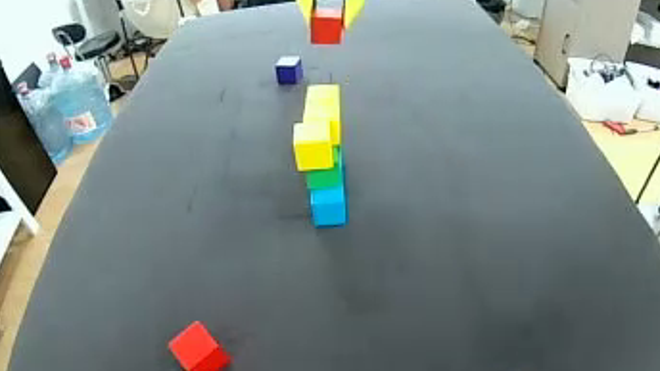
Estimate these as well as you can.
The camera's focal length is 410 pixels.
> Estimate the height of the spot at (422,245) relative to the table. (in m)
0.000
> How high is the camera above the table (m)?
0.287
